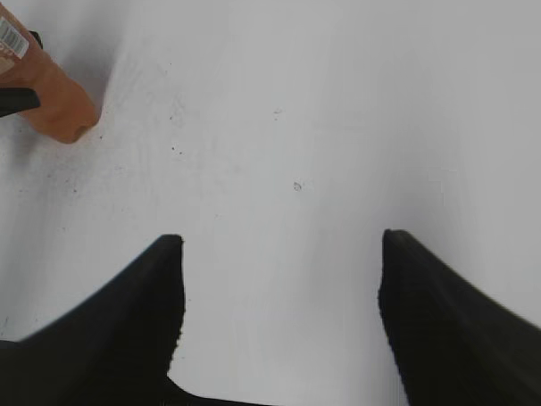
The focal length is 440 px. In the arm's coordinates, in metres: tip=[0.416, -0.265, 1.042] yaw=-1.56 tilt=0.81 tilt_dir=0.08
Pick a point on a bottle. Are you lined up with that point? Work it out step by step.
Bottle: at (64, 115)
Going straight down, the gripper lands at: (303, 324)
Offset right in the picture ≈ -0.223 m
Offset up in the picture ≈ 0.195 m
Picture right, in the arm's axes = (cos(yaw), sin(yaw)) = (cos(-1.56), sin(-1.56)) = (0.011, -1.000)
Picture up, in the arm's axes = (-sin(yaw), cos(yaw)) = (1.000, 0.011)
Move = offset right × picture right + offset up × picture up = -0.223 × (0.011, -1.000) + 0.195 × (1.000, 0.011) = (0.193, 0.225) m
New position = tip + move = (0.416, -0.265) + (0.193, 0.225) = (0.609, -0.040) m
Distance to move = √(0.193² + 0.225²) = 0.296 m
Lined up (within 0.02 m)? 0.296 ≥ 0.02, so no
